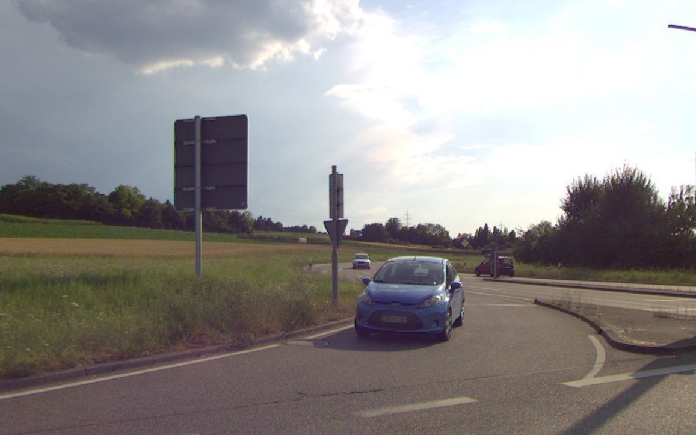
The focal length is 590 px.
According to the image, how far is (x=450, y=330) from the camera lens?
437 inches

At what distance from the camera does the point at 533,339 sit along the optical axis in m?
10.4

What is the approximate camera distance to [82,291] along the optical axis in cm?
1156

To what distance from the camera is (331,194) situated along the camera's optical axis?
15181 millimetres

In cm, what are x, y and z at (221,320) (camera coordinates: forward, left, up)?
(976, 212, -165)

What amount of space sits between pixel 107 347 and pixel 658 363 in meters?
7.56

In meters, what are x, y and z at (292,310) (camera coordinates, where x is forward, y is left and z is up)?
(11.33, 1.08, -1.72)

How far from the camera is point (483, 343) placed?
9.79 meters

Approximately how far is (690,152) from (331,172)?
7.95 meters

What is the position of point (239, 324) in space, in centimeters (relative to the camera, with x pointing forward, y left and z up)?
(1011, 190, -179)

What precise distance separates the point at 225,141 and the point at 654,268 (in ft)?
110

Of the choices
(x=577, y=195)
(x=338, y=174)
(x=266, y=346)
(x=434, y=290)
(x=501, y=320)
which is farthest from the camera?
(x=577, y=195)

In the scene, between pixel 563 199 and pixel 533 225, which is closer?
pixel 563 199

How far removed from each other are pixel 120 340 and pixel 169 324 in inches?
46.2

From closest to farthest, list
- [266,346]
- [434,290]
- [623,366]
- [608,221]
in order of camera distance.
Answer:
[623,366], [266,346], [434,290], [608,221]

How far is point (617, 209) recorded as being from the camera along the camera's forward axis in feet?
178

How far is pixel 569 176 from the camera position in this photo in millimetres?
64220

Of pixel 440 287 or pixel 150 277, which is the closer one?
pixel 440 287

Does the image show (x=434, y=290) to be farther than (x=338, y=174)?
No

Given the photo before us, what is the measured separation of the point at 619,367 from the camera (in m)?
7.83

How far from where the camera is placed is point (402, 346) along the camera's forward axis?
9251 millimetres

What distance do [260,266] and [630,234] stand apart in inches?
1572

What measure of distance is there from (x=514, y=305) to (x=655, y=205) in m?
41.8
